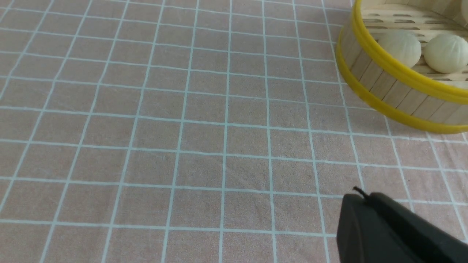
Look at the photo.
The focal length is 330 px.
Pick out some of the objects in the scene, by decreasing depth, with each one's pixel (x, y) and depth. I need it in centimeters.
- white egg: [445, 53]; 39.0 cm
- white egg: [403, 46]; 37.7 cm
- yellow-rimmed bamboo basket: [420, 97]; 35.9 cm

